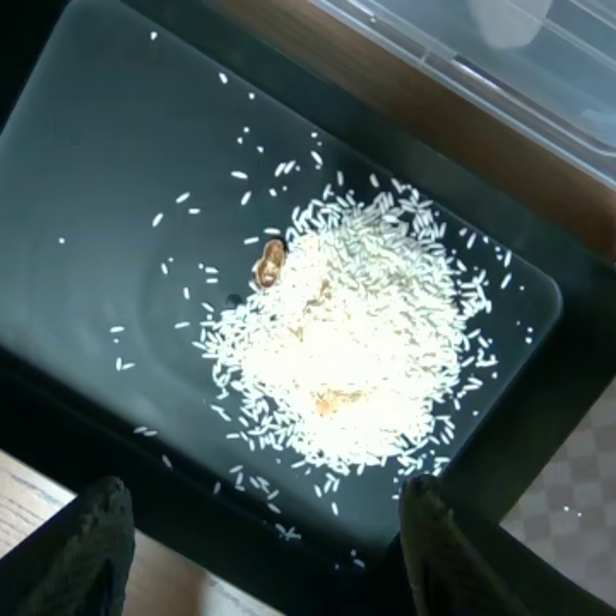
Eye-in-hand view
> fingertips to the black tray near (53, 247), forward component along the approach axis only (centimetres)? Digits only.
16.3
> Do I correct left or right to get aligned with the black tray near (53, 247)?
left
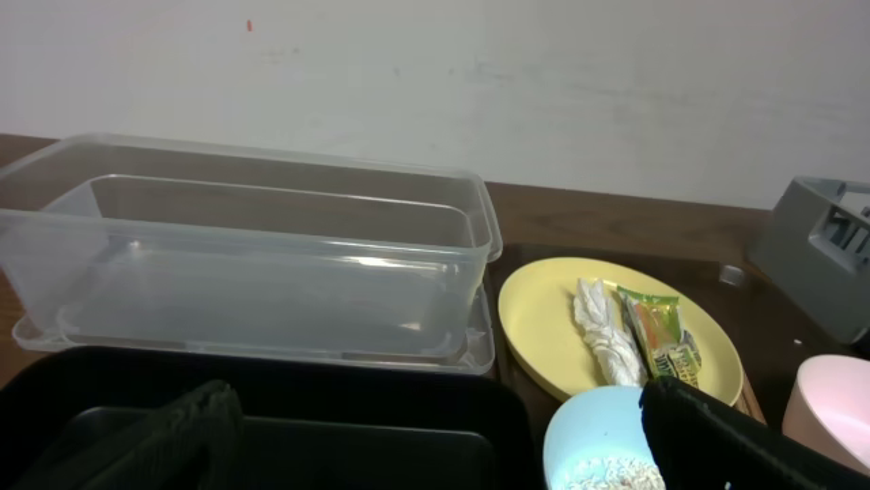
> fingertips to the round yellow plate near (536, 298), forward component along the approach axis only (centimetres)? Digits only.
25.6
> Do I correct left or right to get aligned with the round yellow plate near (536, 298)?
right
